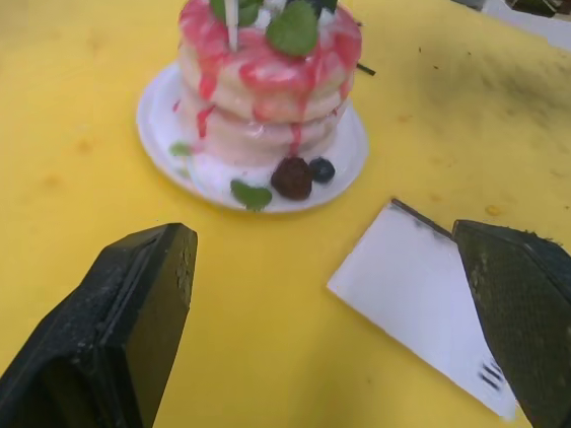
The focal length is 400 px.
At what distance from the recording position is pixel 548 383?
0.222 feet

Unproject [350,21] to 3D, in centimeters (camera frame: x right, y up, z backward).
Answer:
(3.0, 8.9, -18.1)

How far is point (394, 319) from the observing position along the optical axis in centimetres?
16.5

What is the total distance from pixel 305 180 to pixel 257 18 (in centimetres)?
7.0

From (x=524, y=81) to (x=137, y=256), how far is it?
0.361 meters

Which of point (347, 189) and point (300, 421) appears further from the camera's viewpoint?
point (347, 189)

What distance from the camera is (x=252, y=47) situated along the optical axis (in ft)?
0.493

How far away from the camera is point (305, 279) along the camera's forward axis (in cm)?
17.2

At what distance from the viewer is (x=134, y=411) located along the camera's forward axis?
0.211 ft

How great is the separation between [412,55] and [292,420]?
28.3 centimetres

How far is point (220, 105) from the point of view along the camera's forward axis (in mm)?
163

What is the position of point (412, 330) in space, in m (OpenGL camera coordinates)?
(0.052, -0.047, -0.164)

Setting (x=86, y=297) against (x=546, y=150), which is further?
(x=546, y=150)

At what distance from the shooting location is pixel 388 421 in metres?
0.144

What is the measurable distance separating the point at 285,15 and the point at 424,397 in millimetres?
153

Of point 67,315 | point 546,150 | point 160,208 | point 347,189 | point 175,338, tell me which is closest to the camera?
point 67,315

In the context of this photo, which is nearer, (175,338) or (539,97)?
(175,338)

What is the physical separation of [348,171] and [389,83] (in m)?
0.115

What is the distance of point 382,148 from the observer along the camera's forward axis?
0.774 feet

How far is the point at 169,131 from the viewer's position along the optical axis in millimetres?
188

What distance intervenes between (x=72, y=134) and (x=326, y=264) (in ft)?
0.455

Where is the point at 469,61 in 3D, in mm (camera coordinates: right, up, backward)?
(155, 129, -328)

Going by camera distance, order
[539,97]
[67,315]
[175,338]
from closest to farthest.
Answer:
[67,315], [175,338], [539,97]
